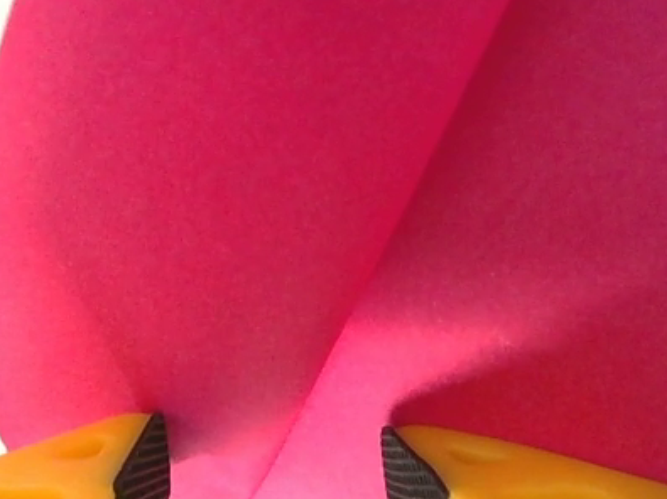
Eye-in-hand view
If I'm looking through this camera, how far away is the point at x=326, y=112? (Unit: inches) Roughly 2.6 in
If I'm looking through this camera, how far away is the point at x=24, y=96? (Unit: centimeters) Roughly 7.9 cm
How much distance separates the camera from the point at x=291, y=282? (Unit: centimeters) Roughly 8.0 cm
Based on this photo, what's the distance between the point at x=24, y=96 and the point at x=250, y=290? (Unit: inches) Roughly 1.5 in
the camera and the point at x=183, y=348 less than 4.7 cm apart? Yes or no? No
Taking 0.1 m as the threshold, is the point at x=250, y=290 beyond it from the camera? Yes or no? No
